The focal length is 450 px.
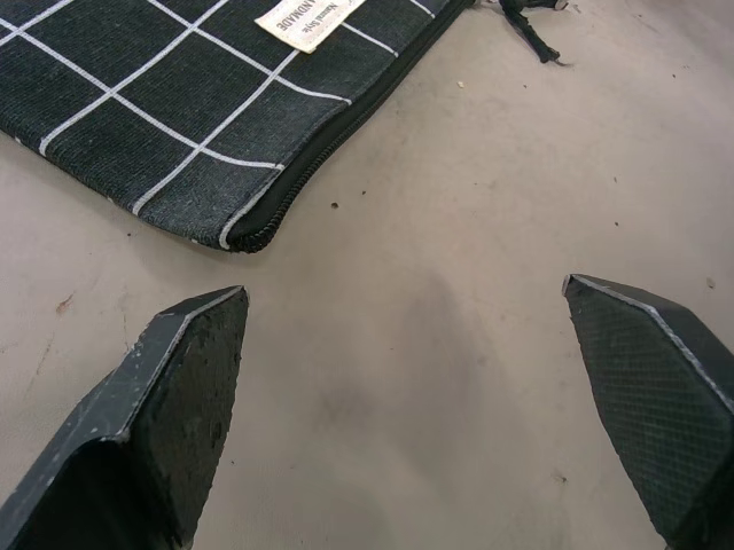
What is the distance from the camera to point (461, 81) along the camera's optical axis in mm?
194

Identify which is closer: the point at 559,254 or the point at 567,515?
the point at 567,515

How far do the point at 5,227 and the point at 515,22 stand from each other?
0.233 metres

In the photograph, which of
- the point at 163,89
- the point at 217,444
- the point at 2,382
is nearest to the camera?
the point at 217,444

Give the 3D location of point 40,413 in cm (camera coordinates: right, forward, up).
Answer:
(-7.4, 10.1, -3.1)

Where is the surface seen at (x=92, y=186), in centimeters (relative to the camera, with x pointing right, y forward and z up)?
(-7.4, 11.9, 2.4)

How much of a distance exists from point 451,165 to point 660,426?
121 millimetres

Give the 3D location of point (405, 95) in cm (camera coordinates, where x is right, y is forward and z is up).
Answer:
(1.5, 18.2, 7.3)

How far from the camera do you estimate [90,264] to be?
0.117 m

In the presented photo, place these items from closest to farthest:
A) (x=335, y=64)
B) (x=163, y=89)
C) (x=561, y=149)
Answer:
1. (x=163, y=89)
2. (x=335, y=64)
3. (x=561, y=149)

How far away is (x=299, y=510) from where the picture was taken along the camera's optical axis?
10.6 centimetres

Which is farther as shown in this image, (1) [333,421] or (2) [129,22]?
(2) [129,22]

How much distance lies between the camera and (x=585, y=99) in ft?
0.692

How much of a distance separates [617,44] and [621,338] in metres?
0.230

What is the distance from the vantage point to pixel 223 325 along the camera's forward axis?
0.275 feet

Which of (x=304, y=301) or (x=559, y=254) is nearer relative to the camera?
(x=304, y=301)

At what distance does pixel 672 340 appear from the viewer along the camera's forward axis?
0.219 ft

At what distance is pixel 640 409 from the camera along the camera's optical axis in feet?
0.237

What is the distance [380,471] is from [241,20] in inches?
6.07

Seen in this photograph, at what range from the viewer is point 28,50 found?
0.421ft

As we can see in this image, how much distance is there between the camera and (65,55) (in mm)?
131

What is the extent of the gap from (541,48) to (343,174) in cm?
13.7

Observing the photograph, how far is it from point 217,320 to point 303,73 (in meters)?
0.106
